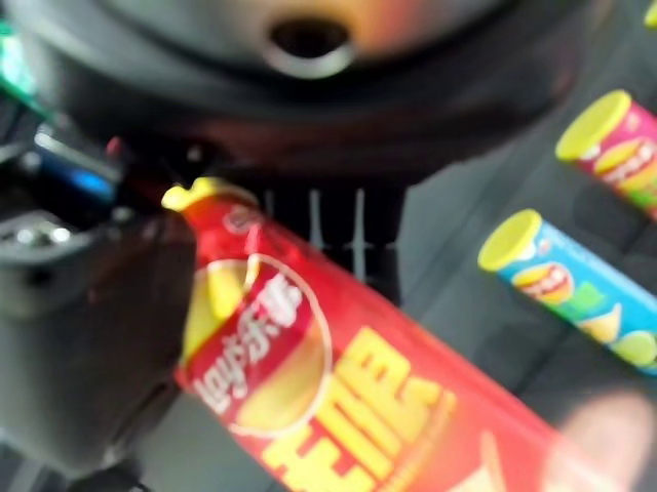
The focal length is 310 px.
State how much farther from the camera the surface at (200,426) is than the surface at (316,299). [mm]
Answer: 413
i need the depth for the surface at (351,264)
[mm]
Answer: 120
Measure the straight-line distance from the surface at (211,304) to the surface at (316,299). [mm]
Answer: 28
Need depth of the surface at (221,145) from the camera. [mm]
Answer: 62
